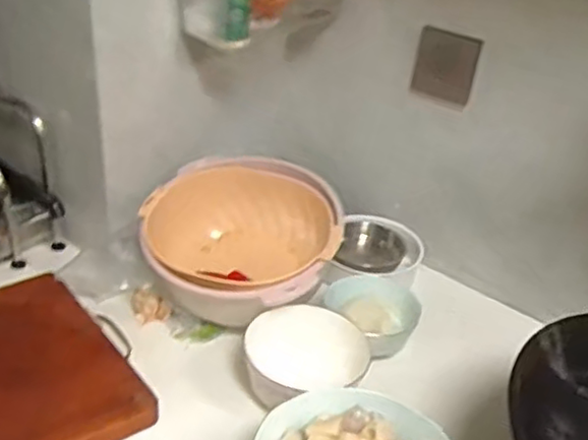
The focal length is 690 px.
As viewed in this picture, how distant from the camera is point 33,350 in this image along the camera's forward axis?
80.7 centimetres

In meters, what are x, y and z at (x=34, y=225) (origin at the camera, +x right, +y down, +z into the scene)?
(-0.393, 0.009, 1.015)

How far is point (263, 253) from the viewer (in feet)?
3.33

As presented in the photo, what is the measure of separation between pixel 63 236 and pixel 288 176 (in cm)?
37.9

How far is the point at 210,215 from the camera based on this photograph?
0.99 meters

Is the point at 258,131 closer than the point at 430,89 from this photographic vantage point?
No

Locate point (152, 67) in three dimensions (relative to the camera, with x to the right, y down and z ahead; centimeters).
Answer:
(-19.7, -20.6, 96.1)

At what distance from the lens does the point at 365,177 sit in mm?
1232

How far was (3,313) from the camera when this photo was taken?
857 mm

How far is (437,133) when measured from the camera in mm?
1031

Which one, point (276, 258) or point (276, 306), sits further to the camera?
point (276, 258)

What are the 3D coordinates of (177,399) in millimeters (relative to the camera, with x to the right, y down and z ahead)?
(-152, 236, 866)

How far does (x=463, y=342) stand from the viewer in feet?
3.24

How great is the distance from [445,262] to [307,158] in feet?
1.05

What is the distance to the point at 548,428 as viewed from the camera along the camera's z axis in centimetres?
68.2

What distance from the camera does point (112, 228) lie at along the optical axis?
1.00 metres

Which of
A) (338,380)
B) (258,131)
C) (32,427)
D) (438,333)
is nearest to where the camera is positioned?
(32,427)

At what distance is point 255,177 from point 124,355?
1.035 feet

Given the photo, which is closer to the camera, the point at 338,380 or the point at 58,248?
the point at 338,380

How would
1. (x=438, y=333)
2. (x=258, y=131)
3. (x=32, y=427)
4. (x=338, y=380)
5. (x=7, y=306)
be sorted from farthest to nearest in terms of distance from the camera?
(x=258, y=131)
(x=438, y=333)
(x=7, y=306)
(x=338, y=380)
(x=32, y=427)

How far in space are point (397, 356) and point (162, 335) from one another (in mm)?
313

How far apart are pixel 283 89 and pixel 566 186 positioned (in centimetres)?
47.0

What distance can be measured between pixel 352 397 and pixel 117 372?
0.28 meters
